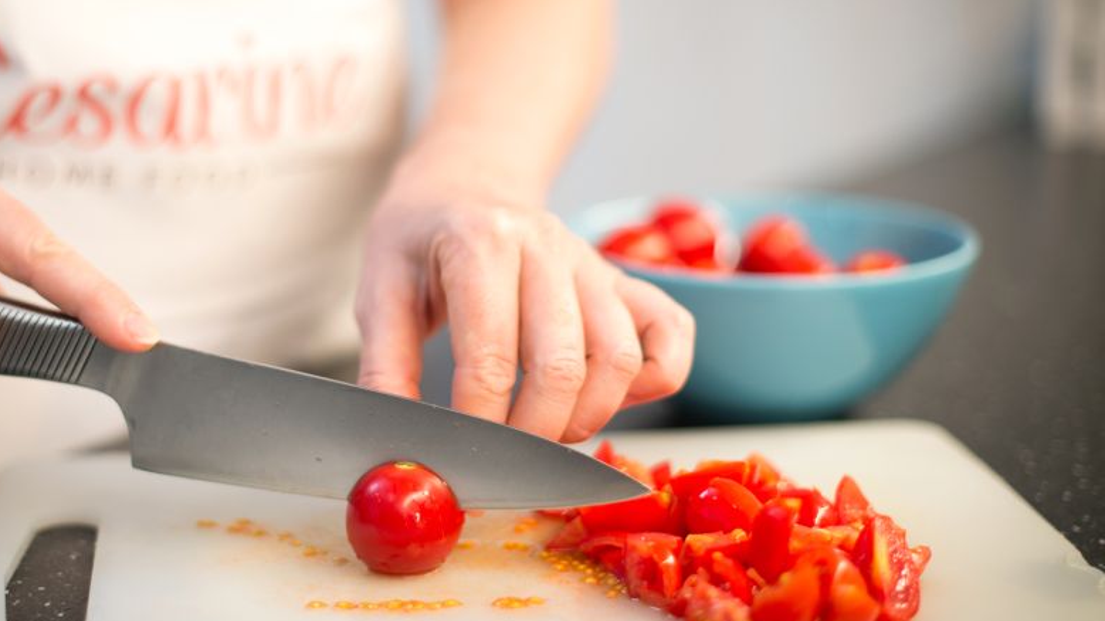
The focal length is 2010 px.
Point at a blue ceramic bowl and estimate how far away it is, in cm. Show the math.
Pixel: (809, 314)
Edge pixels: (698, 322), (965, 277)
Span in pixels = √((965 - 698)² + (322 - 277)²) = 271 px
Actual span ≈ 11.3 cm
Distance = focal length · actual span / span in pixels = 2010 · 11.3 / 271 = 83.8 cm
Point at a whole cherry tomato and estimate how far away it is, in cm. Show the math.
Pixel: (403, 519)
Edge pixels: (351, 492), (456, 545)
Span in pixels = √((456 - 351)² + (545 - 492)²) = 118 px
Actual span ≈ 4.1 cm
Distance = focal length · actual span / span in pixels = 2010 · 4.1 / 118 = 69.8 cm
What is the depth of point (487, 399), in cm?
72.7
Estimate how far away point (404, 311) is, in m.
0.77
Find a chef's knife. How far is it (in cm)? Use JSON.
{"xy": [277, 418], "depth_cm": 73.1}
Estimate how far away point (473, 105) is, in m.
0.89
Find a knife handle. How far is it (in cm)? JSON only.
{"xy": [13, 339], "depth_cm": 71.9}
